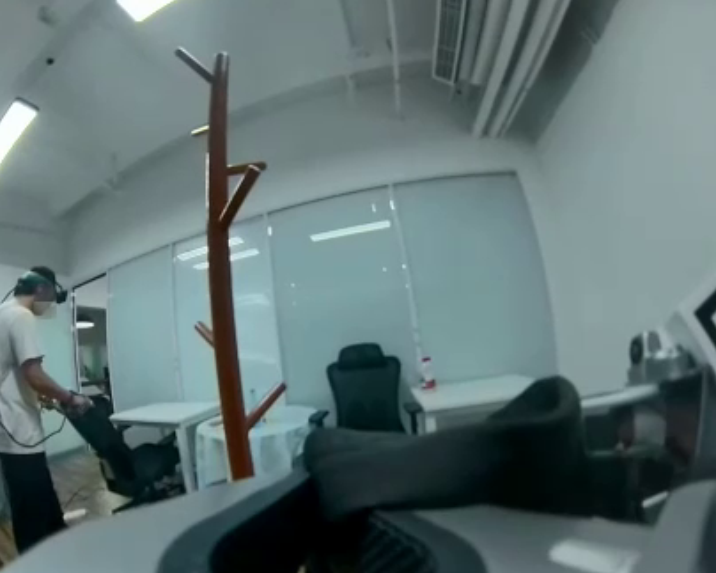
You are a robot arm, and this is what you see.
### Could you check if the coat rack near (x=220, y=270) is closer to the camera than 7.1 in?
Nope.

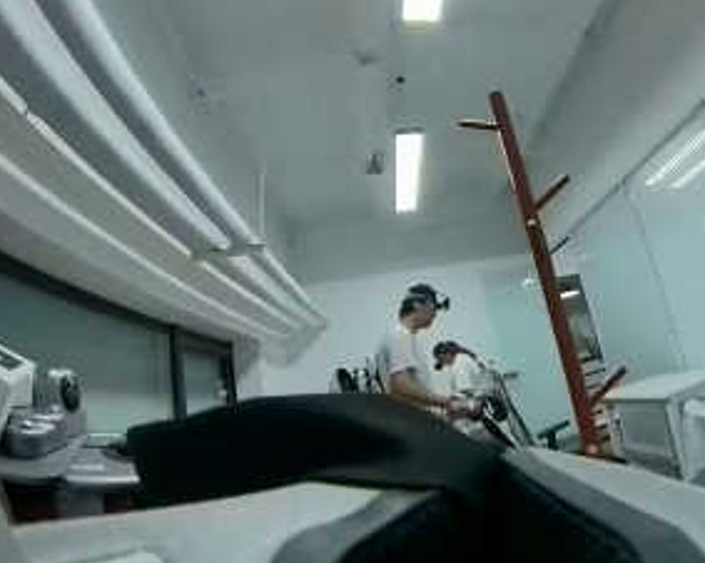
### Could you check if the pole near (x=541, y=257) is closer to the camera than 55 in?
Yep.

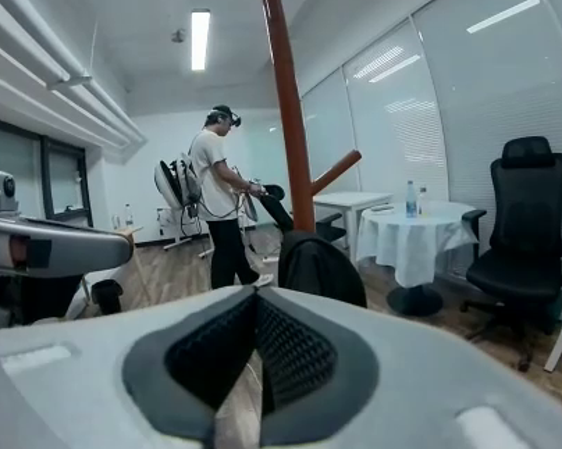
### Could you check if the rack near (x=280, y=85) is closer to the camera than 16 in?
Yep.

